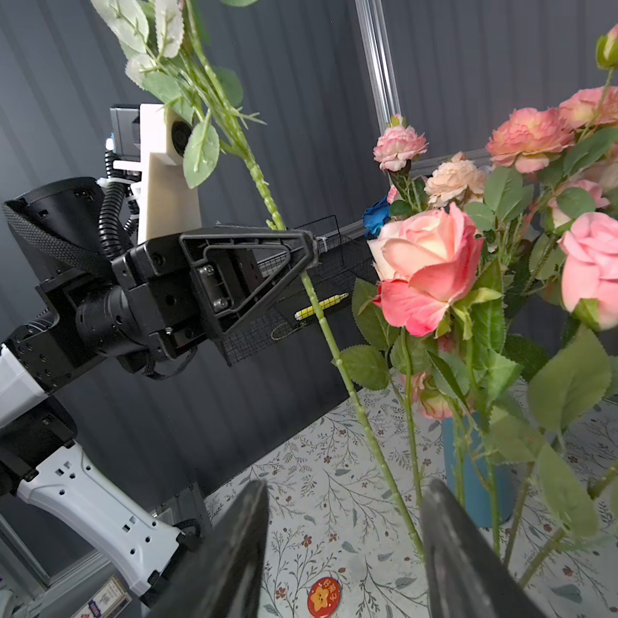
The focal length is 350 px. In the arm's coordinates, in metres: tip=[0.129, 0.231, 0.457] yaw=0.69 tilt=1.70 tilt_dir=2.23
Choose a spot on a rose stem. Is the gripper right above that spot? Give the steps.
Rose stem: at (232, 127)
Spot straight below the gripper: below the picture
Gap right in the picture ≈ -0.039 m
Gap up in the picture ≈ 0.153 m
Picture right, in the arm's axes = (cos(yaw), sin(yaw)) = (cos(0.69), sin(0.69)) = (0.771, 0.637)
Picture up, in the arm's axes = (-sin(yaw), cos(yaw)) = (-0.637, 0.771)
Move = gap right × picture right + gap up × picture up = -0.039 × (0.771, 0.637) + 0.153 × (-0.637, 0.771) = (-0.128, 0.093) m
Goal = tip + move = (0.129, 0.231) + (-0.128, 0.093) = (0.001, 0.324) m
Length of the move = √((-0.128)² + 0.093²) = 0.158 m
Lined up (within 0.02 m)? 0.158 ≥ 0.02, so no
